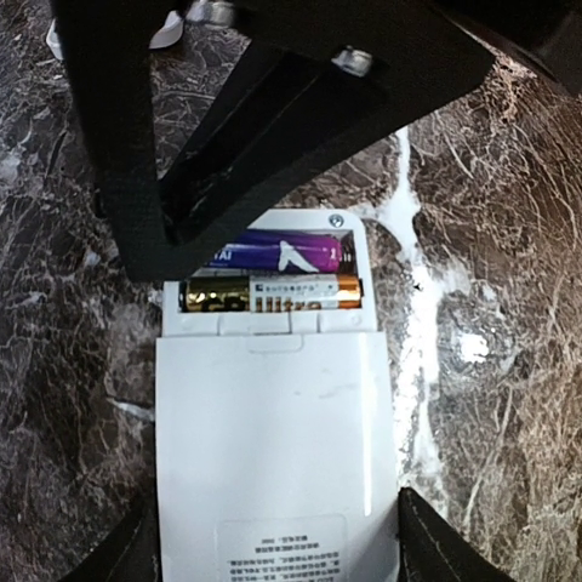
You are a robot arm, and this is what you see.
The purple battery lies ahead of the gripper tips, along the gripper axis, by 1.3 inches.
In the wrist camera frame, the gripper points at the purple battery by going up.
